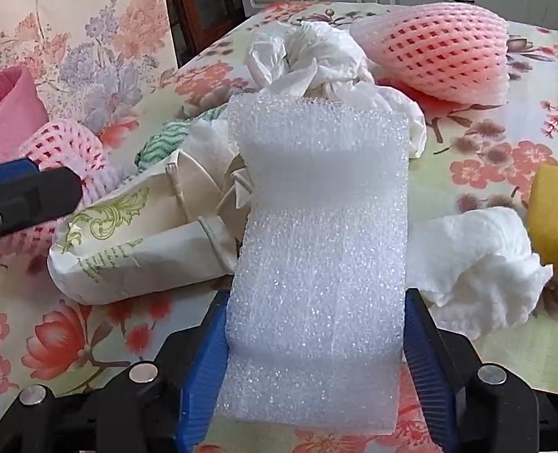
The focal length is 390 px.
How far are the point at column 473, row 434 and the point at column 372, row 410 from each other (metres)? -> 0.04 metres
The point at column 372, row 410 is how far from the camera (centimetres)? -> 9 centimetres
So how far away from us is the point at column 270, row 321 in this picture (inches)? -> 4 inches
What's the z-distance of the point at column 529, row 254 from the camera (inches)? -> 5 inches
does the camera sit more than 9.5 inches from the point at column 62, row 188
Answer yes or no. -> no
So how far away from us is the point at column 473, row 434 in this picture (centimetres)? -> 6 centimetres
